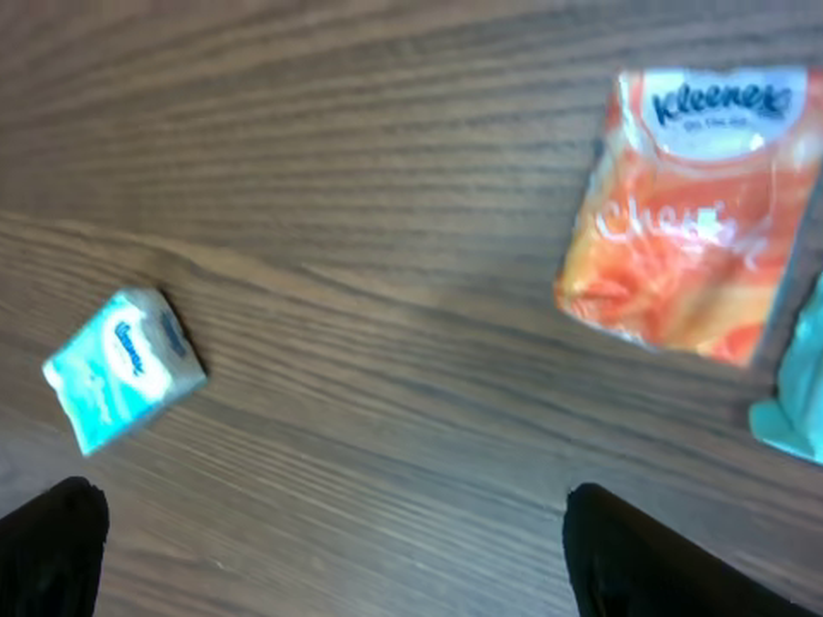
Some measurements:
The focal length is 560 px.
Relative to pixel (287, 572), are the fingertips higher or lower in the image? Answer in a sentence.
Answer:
In the image, the fingertips appear higher than pixel (287, 572).
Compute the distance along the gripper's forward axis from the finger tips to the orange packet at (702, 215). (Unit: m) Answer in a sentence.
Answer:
The orange packet at (702, 215) lies ahead of the gripper tips, along the gripper axis, by 0.070 m.
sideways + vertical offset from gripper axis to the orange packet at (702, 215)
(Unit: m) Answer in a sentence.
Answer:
In the tool frame, pointing the fingers straight at the orange packet at (702, 215) calls for a shift of 0.093 m to the right and 0.033 m up.
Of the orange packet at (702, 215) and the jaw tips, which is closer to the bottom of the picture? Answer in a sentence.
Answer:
The jaw tips are closer to the bottom edge than the orange packet at (702, 215).
